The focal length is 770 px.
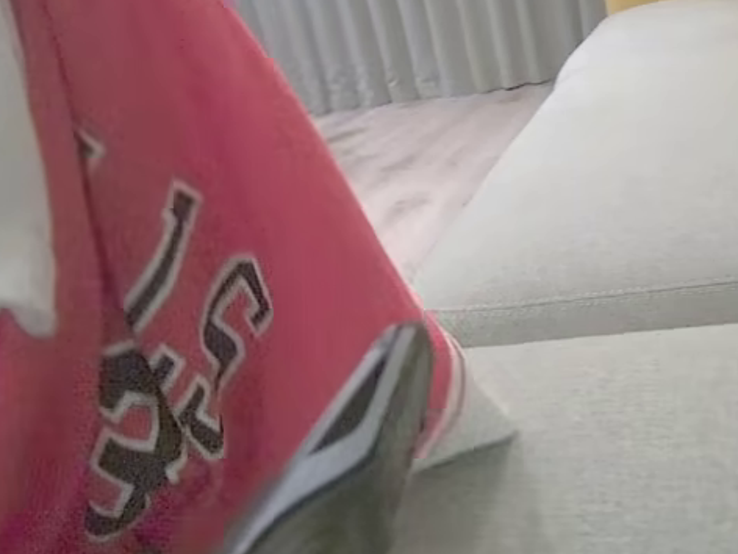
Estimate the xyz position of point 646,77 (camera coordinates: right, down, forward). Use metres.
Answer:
(0.437, -0.323, 1.177)

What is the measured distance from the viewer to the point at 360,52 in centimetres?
397.4

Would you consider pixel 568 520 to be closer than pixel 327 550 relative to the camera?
No

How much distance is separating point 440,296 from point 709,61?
836mm

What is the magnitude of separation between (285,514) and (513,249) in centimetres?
59.1

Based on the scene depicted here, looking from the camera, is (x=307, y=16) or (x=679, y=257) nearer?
(x=679, y=257)

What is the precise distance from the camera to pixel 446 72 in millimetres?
3848

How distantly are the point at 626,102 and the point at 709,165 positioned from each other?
15.55 inches

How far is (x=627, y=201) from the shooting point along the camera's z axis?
659mm

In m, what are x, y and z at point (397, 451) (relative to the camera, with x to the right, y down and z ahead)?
(0.003, 0.020, 0.093)

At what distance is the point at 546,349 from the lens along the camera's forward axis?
436 mm

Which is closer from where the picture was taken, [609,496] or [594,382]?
[609,496]

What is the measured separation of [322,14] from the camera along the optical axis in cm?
397.7

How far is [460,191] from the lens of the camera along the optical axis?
218.1 centimetres

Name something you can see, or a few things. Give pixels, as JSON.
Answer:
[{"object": "hanging jersey", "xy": [199, 174]}]

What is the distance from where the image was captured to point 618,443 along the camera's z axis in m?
0.32

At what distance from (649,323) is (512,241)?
0.16m

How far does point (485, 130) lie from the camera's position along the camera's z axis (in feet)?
9.55
